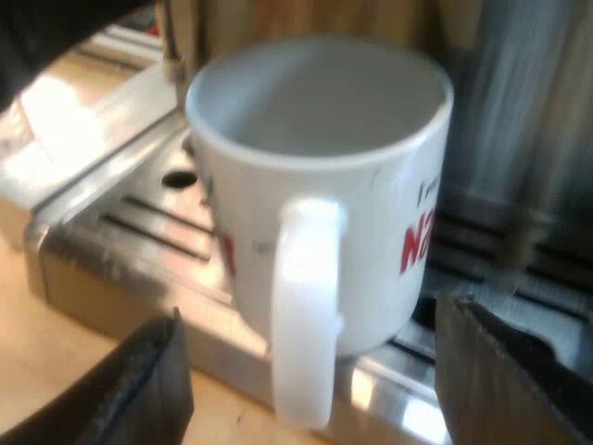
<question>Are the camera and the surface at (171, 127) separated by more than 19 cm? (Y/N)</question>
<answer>Y</answer>
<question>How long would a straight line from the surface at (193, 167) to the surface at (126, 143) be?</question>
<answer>about 5.6 cm</answer>
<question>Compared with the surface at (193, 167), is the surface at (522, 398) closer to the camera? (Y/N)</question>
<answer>Y</answer>
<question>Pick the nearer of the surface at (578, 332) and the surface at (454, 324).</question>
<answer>the surface at (454, 324)</answer>
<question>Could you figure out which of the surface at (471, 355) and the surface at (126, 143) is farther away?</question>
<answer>the surface at (126, 143)</answer>
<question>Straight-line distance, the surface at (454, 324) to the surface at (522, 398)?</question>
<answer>about 2.7 cm</answer>
